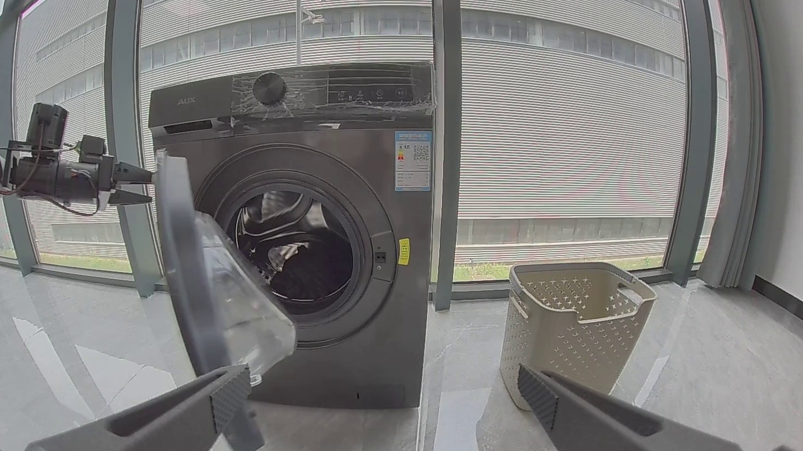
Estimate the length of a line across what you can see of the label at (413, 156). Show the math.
Actual span ≈ 10.8 cm
Endpoints: (413, 131), (413, 190)
Apparent span = 190 - 131 = 59 px
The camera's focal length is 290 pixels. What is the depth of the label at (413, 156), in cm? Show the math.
Depth = focal length * actual span / apparent span = 290 * 10.8 / 59 = 53.1 cm
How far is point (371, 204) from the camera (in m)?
0.537
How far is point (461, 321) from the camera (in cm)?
109.2
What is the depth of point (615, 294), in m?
0.708
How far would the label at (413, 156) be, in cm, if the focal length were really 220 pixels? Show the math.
Depth = focal length * actual span / apparent span = 220 * 10.8 / 59 = 40.3 cm
